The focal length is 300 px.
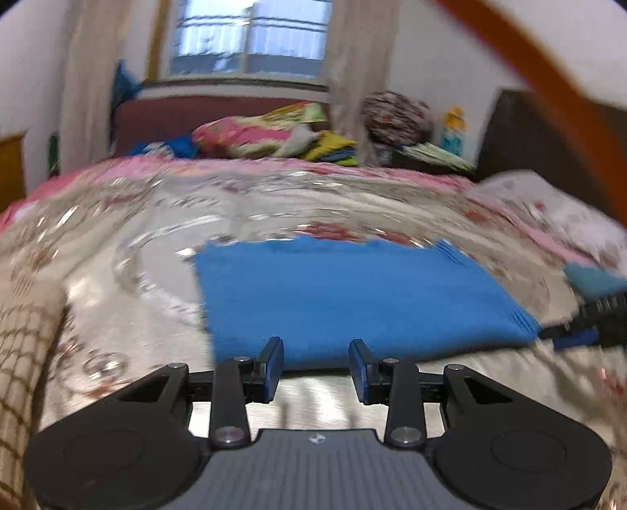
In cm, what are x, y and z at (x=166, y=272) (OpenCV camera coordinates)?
(-16.0, 1.7, 30.3)

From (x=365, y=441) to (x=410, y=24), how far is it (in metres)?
2.700

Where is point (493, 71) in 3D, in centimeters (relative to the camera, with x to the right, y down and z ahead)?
(105.9, -112.4, 132.5)

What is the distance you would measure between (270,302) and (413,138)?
1959mm

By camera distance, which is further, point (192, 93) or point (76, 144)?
point (192, 93)

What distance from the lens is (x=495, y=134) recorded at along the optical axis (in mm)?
1315

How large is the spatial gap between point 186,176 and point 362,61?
1.786 m

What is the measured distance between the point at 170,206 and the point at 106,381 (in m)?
0.392

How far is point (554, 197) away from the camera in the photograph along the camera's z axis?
74.2 centimetres

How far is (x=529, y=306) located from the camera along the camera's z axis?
0.348 meters

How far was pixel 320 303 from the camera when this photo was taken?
25.3 cm

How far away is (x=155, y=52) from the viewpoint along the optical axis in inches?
66.93

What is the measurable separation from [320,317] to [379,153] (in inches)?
79.33

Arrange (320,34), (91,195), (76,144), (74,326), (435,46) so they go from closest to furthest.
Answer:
(74,326), (91,195), (76,144), (435,46), (320,34)

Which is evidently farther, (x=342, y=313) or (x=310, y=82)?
(x=310, y=82)

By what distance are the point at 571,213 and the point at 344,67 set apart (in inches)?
69.96

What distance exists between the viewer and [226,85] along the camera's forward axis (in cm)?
189.8

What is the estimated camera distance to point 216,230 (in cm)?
43.4

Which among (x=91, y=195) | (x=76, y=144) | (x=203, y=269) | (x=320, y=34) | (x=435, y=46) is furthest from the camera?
(x=320, y=34)

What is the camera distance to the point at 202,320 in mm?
241

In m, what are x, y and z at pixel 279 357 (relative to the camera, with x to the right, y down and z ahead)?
(-0.015, 0.044, 0.125)

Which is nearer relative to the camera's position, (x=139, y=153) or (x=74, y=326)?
(x=74, y=326)

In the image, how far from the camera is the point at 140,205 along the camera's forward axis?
1.606 feet
